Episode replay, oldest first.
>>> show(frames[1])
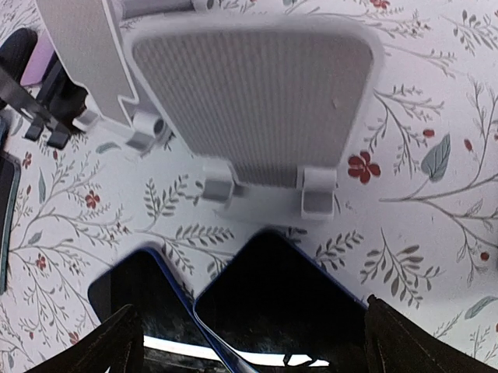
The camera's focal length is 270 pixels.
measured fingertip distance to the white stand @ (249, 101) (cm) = 7.9
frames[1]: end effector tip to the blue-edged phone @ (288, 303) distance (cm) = 4.3
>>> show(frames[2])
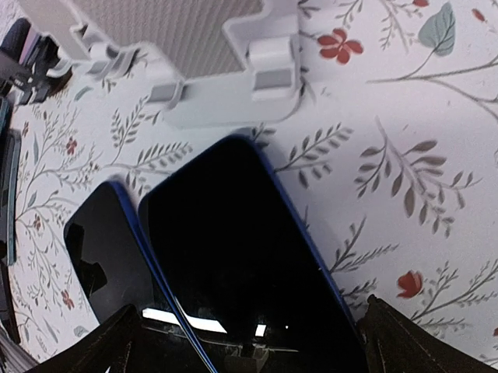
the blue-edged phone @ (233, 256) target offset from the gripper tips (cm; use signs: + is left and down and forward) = (+0.8, -1.5, +2.2)
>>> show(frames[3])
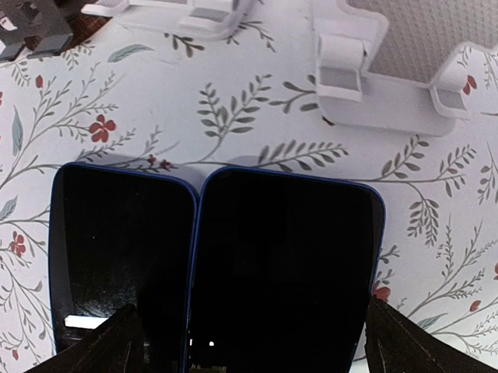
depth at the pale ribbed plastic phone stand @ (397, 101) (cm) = 9.3
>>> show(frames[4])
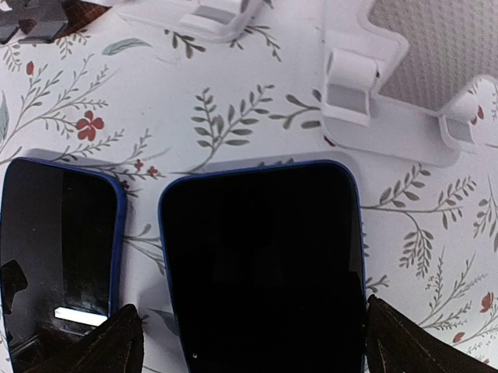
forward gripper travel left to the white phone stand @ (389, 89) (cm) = 2.2
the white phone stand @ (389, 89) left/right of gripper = right
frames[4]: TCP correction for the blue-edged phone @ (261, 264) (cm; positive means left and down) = (-0.3, -2.3)
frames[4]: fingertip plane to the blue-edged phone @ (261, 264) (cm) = 0.8
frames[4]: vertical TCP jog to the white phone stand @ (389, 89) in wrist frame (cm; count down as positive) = -8.3
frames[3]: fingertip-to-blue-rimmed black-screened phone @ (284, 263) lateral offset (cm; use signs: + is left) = -1.1
